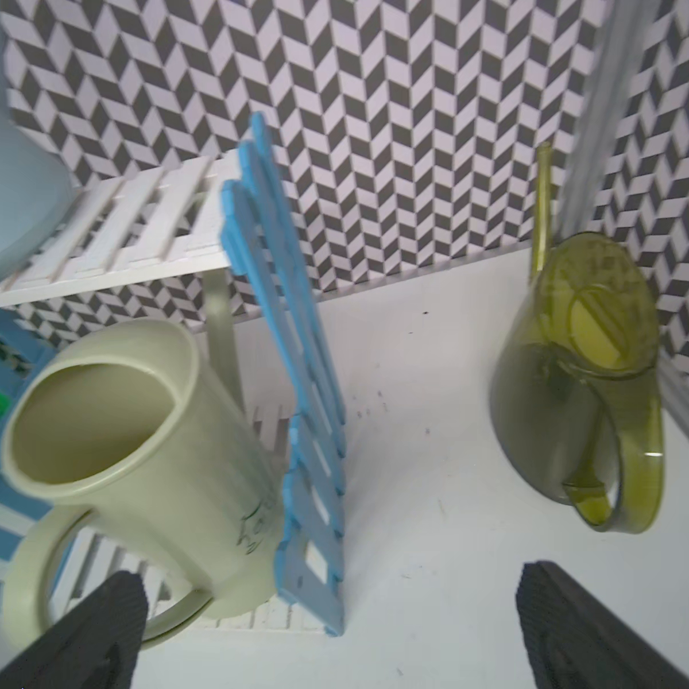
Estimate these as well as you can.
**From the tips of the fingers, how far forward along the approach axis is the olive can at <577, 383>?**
~16.3 cm

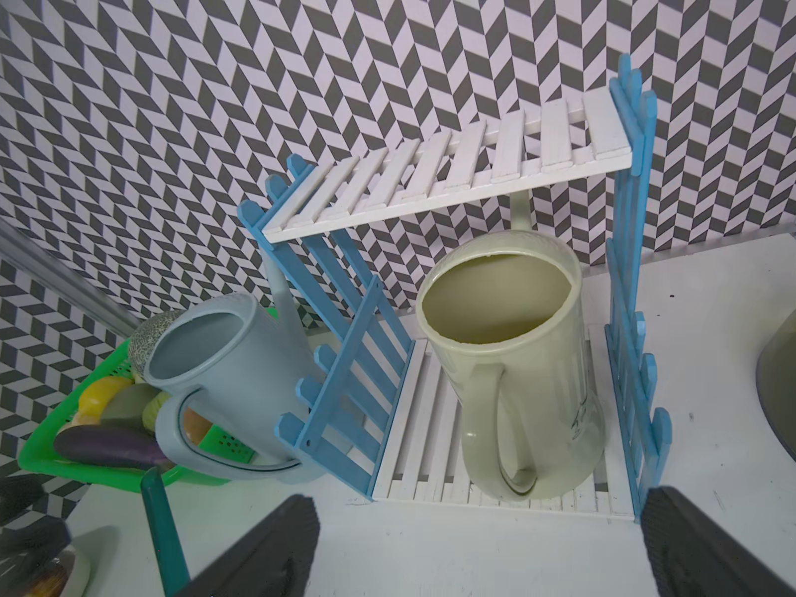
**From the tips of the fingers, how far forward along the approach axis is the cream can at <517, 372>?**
~10.6 cm

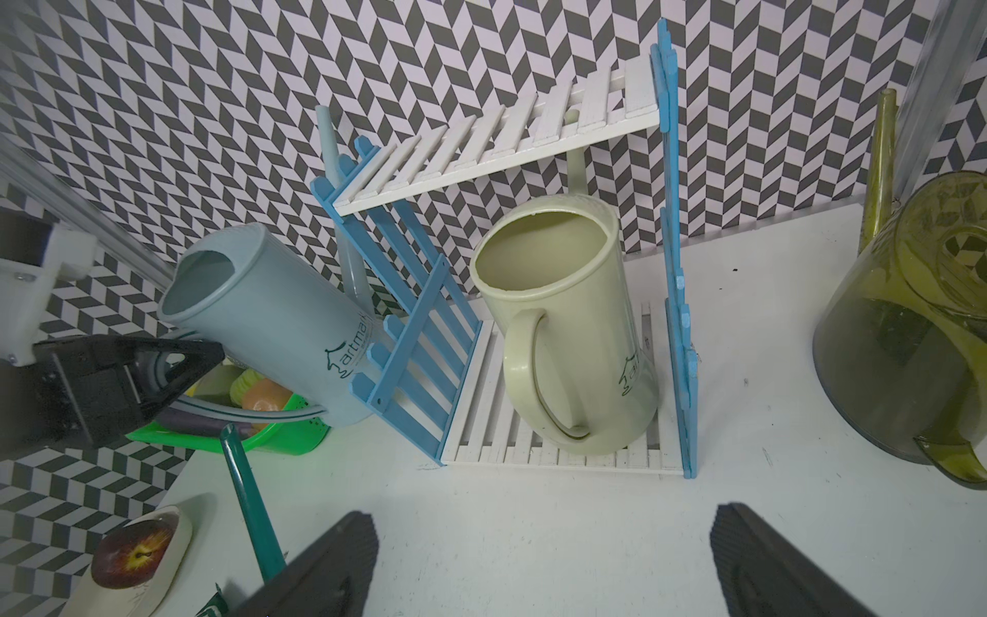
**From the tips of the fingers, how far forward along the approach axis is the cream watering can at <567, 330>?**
~14.6 cm

